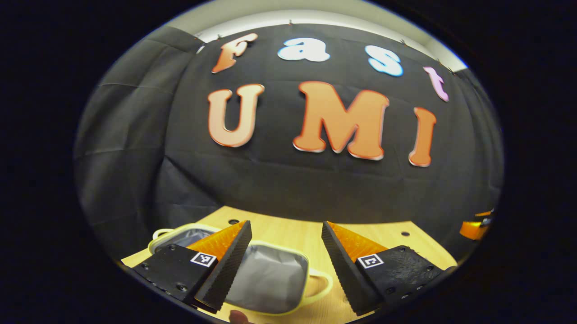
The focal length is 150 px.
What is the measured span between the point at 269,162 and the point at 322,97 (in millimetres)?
389

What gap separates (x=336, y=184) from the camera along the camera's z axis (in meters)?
0.58

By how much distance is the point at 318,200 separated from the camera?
0.63 m

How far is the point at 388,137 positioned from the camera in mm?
458

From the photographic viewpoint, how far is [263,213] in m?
0.71

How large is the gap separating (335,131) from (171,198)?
3.380 feet

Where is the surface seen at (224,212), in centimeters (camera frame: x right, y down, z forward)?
(-32.5, 27.8, 65.5)

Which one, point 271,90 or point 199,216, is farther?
point 199,216

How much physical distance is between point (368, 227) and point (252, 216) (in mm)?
597

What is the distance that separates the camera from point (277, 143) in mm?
609

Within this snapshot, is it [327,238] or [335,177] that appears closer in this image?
[327,238]

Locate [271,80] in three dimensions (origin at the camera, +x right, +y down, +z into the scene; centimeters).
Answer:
(-7.2, -42.2, 53.2)

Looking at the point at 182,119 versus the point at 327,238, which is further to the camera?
the point at 182,119

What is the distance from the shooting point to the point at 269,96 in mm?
556

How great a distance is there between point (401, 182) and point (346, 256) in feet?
1.93

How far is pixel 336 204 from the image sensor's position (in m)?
0.60

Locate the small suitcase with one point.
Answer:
(270, 279)

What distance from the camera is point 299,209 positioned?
0.67m
